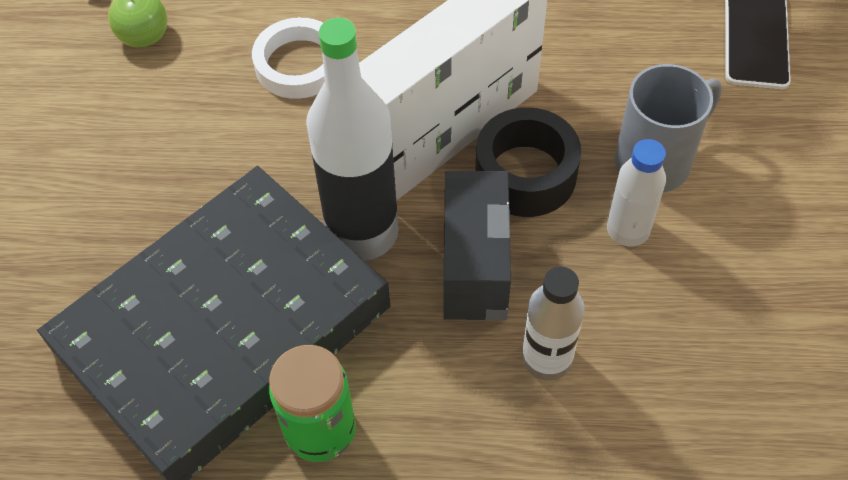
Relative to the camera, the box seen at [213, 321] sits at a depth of 999 millimeters.
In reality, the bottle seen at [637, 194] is 43 millimeters wide.
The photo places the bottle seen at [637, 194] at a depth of 1015 millimeters.
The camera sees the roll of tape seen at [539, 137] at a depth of 1145 millimeters.
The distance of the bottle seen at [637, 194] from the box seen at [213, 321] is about 424 millimeters.
